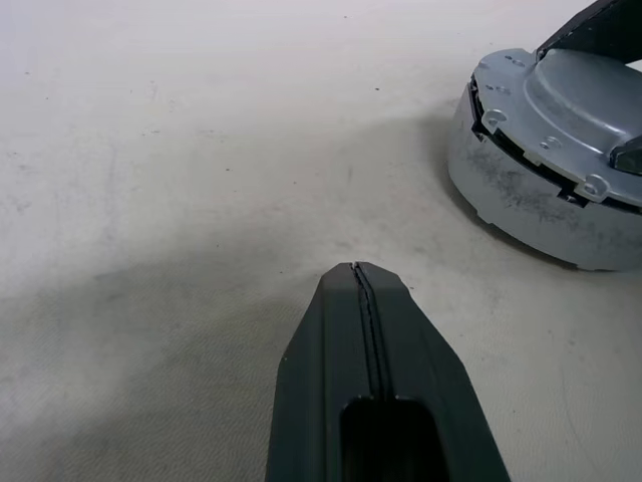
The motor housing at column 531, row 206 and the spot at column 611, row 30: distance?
around 7.9 cm
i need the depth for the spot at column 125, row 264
around 10.8 cm
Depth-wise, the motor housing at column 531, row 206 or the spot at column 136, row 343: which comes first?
the spot at column 136, row 343
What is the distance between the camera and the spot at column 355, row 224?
around 12.8 cm
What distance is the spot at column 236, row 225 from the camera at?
around 12.2 cm
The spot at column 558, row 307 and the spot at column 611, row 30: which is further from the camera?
the spot at column 611, row 30
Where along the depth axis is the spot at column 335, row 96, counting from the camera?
around 17.7 cm
